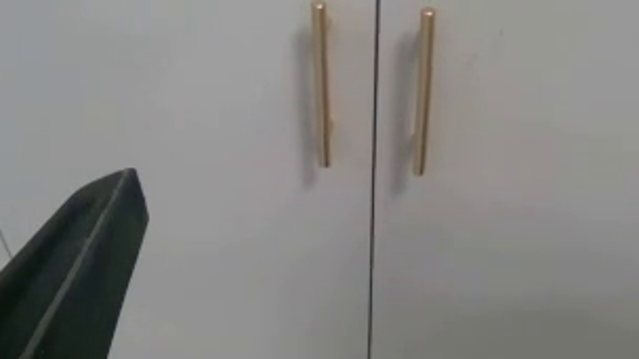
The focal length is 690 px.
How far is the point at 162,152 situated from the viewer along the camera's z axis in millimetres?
606

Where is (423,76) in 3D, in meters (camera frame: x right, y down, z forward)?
(0.079, -0.077, 0.521)

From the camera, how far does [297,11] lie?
511 mm

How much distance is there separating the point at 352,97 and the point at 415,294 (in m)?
0.23

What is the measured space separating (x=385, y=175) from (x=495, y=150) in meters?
0.10

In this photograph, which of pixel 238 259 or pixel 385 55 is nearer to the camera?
pixel 385 55

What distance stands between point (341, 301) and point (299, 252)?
77 mm

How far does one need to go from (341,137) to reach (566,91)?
182 millimetres

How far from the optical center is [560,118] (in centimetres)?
54.0

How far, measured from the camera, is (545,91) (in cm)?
52.7

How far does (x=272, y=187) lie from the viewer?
0.62 m

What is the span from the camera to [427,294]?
680mm

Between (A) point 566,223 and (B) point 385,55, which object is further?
(A) point 566,223

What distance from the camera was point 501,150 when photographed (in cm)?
56.4

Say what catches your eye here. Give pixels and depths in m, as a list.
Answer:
- cabinet doors [385,210]: 0.618 m

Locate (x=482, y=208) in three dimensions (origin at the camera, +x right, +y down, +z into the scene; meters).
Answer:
(0.145, 0.027, 0.605)

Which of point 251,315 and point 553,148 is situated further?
point 251,315

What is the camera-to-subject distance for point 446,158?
0.58 m
